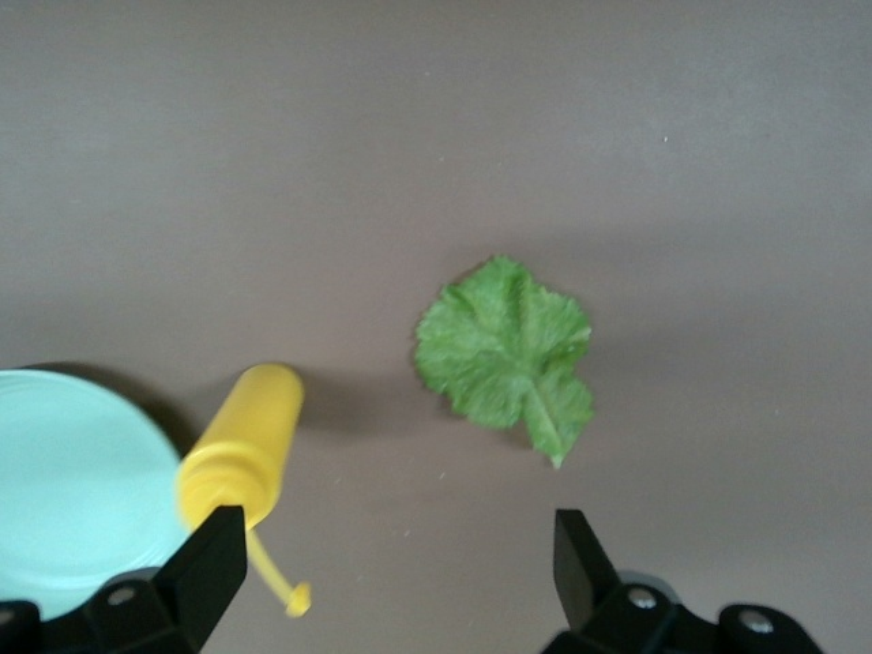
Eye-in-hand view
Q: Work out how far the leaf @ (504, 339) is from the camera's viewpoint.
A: 37.9 cm.
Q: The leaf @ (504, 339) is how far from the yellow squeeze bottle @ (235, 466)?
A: 20.5 cm.
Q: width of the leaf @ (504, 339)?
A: 14.4 cm.
